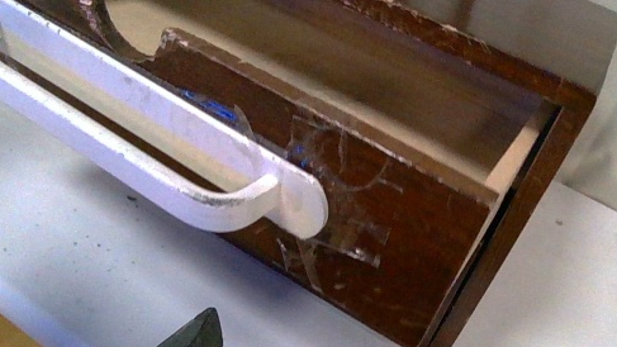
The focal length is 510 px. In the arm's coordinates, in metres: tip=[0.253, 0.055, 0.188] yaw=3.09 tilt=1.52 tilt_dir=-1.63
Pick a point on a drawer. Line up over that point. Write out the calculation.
Drawer: at (354, 191)
Going straight down, the gripper lands: below the picture
Gap right in the picture ~ -0.012 m
Gap up in the picture ~ 0.082 m
Picture right, in the arm's axes = (cos(yaw), sin(yaw)) = (cos(3.09), sin(3.09)) = (-0.999, 0.052)
Picture up, in the arm's axes = (-sin(yaw), cos(yaw)) = (-0.052, -0.999)
Move = gap right * picture right + gap up * picture up = -0.012 * (-0.999, 0.052) + 0.082 * (-0.052, -0.999) = (0.008, -0.083) m
Target = tip + move = (0.253, 0.055) + (0.008, -0.083) = (0.261, -0.028) m
Distance to move = sqrt(0.008**2 + (-0.083)**2) = 0.083 m
Lined up before moving (within 0.02 m)? 0.083 >= 0.02, so no
